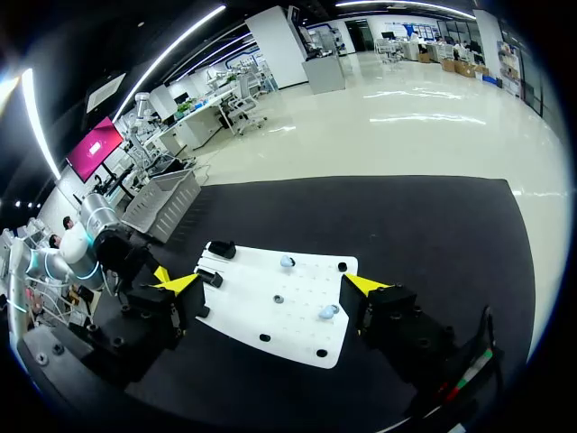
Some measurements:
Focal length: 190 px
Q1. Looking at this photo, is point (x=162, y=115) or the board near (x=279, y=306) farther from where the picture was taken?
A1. point (x=162, y=115)

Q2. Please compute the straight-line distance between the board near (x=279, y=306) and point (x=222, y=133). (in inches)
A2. approximately 161 inches

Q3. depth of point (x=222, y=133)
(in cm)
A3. approximately 373 centimetres

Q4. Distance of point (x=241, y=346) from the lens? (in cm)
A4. approximately 22 centimetres

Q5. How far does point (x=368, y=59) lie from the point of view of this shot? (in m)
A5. approximately 4.24 metres

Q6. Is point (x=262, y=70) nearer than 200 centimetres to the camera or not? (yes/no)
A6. no

